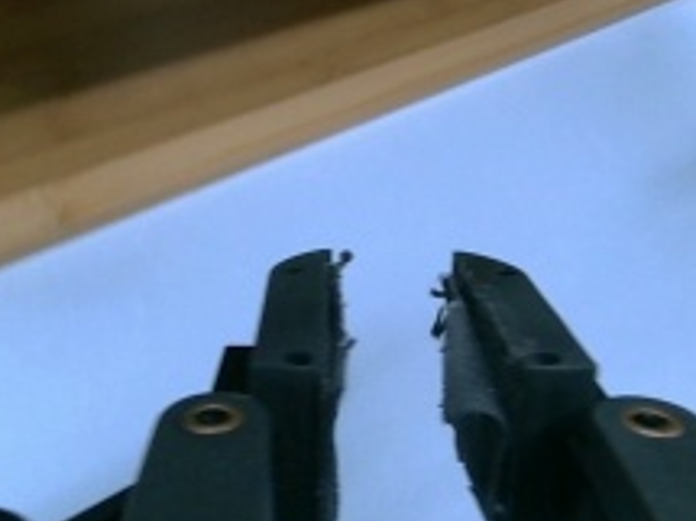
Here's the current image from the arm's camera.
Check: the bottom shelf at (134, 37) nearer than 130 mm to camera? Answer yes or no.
No.

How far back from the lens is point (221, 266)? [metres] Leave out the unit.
0.244

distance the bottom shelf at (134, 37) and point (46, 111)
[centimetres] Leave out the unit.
5.8

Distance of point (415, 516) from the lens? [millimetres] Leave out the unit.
203

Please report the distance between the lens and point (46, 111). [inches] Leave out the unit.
10.6

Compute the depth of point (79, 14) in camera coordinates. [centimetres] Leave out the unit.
30.6

